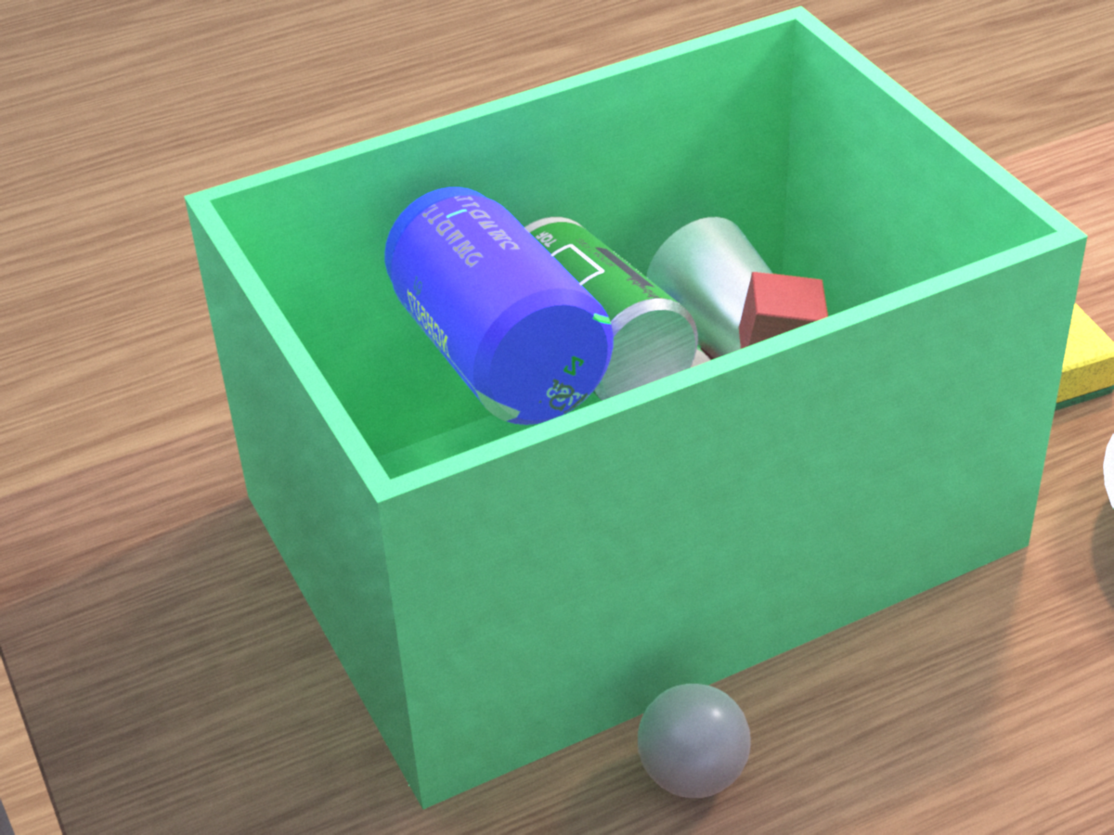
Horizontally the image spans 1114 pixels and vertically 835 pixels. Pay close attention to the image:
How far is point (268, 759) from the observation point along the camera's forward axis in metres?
0.965

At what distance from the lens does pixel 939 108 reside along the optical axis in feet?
9.102

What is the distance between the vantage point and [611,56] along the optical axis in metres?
2.921

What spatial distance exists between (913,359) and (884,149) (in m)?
0.179

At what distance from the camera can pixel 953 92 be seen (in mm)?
2805

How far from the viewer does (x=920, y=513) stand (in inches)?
38.84

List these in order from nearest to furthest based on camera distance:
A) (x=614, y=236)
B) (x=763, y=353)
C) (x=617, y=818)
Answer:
(x=763, y=353) < (x=617, y=818) < (x=614, y=236)

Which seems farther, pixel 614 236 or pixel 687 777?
pixel 614 236

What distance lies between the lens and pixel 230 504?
3.634 ft

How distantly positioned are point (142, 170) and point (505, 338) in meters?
1.957

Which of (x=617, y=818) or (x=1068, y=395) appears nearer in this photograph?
(x=617, y=818)

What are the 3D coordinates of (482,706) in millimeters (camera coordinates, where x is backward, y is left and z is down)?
(-910, 37, 142)

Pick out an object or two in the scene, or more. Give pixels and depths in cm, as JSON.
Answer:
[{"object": "ball", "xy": [693, 740], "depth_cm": 90.0}]

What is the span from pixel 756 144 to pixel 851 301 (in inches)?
4.43

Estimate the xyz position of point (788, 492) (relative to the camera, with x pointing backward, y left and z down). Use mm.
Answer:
(-921, -116, 37)

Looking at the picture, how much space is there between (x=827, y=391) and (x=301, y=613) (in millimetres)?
337

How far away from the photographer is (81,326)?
246.7cm

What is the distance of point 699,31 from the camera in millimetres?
2967
